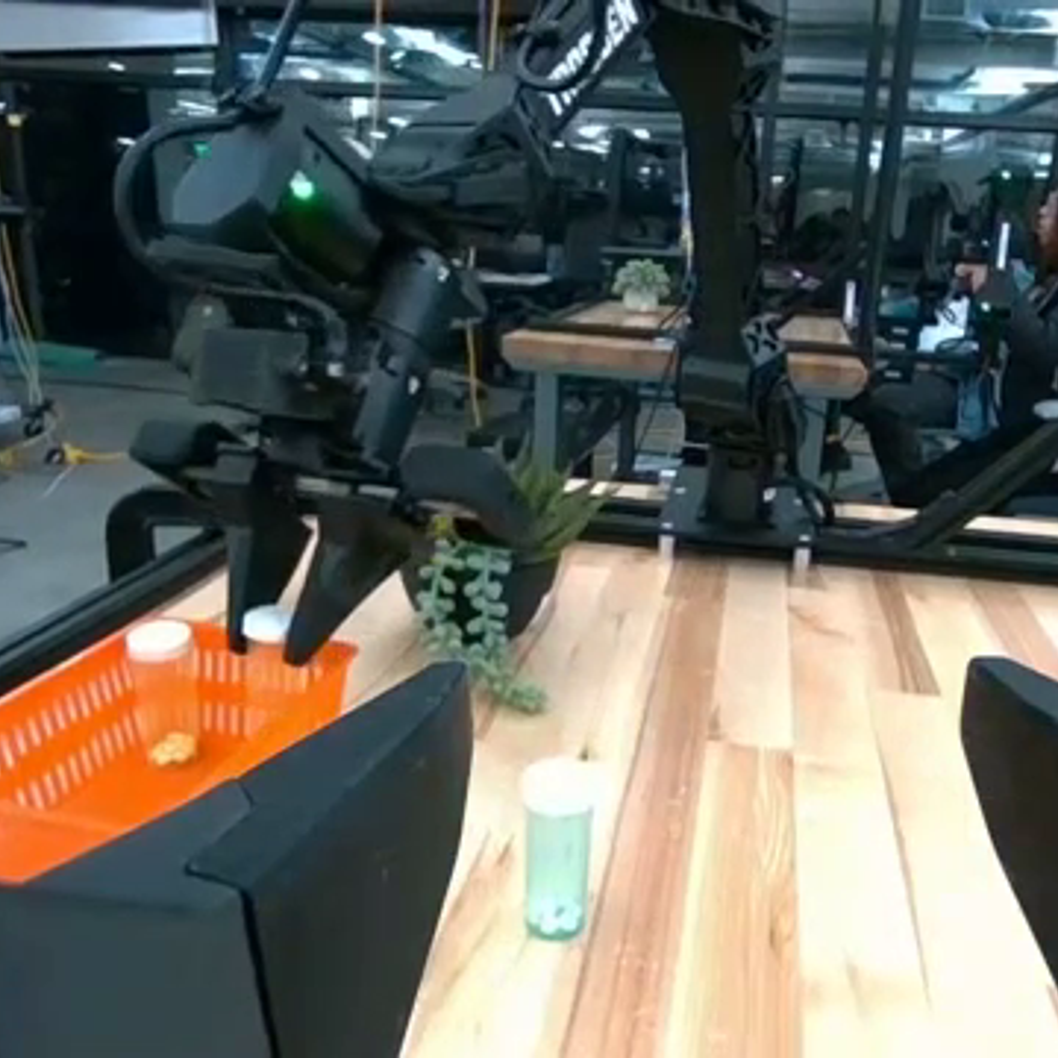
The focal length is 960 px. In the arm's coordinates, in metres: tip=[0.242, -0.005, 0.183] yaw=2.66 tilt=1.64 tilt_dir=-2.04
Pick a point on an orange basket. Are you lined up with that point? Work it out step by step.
Orange basket: pixel (36, 780)
Where the gripper would land, going straight down: below the picture
Error right in the picture ≈ -0.243 m
Error up in the picture ≈ 0.239 m
Picture right, in the arm's axes = (cos(yaw), sin(yaw)) = (cos(2.66), sin(2.66)) = (-0.886, 0.463)
Picture up, in the arm's axes = (-sin(yaw), cos(yaw)) = (-0.463, -0.886)
Move = error right × picture right + error up × picture up = -0.243 × (-0.886, 0.463) + 0.239 × (-0.463, -0.886) = (0.105, -0.324) m
Goal = tip + move = (0.242, -0.005) + (0.105, -0.324) = (0.347, -0.329) m
Distance to move = √(0.105² + (-0.324)²) = 0.341 m
Lined up (within 0.02 m)? 0.341 ≥ 0.02, so no
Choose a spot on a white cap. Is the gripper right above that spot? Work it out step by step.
White cap: pixel (160, 636)
Where the gripper would land, going straight down: below the picture
Error right in the picture ≈ -0.218 m
Error up in the picture ≈ 0.294 m
Picture right, in the arm's axes = (cos(yaw), sin(yaw)) = (cos(2.66), sin(2.66)) = (-0.886, 0.463)
Picture up, in the arm's axes = (-sin(yaw), cos(yaw)) = (-0.463, -0.886)
Move = error right × picture right + error up × picture up = -0.218 × (-0.886, 0.463) + 0.294 × (-0.463, -0.886) = (0.057, -0.361) m
Goal = tip + move = (0.242, -0.005) + (0.057, -0.361) = (0.299, -0.366) m
Distance to move = √(0.057² + (-0.361)²) = 0.365 m
Lined up (within 0.02 m)? 0.365 ≥ 0.02, so no
